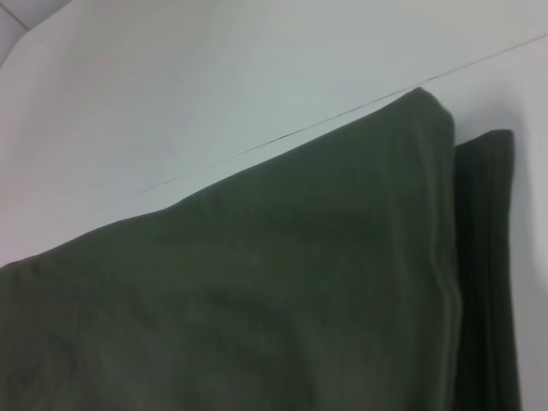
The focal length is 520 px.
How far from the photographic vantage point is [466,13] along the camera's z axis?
34.6 centimetres

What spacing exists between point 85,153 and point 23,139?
0.20 meters

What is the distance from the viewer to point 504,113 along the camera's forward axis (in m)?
0.28

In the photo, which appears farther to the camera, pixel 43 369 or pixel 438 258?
pixel 43 369

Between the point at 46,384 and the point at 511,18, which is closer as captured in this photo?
the point at 511,18

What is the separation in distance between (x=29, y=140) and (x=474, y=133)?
599 mm

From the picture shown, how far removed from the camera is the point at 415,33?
364mm

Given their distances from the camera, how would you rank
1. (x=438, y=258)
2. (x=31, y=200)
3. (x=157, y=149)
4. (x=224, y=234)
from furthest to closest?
(x=31, y=200), (x=157, y=149), (x=224, y=234), (x=438, y=258)

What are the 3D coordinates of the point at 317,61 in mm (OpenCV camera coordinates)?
(30, -116, 414)

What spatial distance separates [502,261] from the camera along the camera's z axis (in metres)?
0.24

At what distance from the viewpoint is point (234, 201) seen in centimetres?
35.4

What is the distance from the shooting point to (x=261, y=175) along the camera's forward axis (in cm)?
35.2

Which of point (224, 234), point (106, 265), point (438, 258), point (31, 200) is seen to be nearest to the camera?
point (438, 258)

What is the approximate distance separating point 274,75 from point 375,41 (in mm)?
93

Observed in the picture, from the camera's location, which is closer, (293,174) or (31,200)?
(293,174)

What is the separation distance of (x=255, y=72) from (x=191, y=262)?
192 mm

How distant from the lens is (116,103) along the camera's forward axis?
0.60m

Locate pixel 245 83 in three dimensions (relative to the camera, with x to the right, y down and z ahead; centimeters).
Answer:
(-3.0, -11.0, 45.8)

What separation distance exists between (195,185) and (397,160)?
0.587 feet

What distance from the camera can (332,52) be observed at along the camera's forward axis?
0.41 metres

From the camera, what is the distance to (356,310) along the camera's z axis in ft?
0.85

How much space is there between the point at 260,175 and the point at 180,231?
0.08 metres

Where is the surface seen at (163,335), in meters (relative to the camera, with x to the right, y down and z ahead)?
(-0.075, 0.082, 0.336)
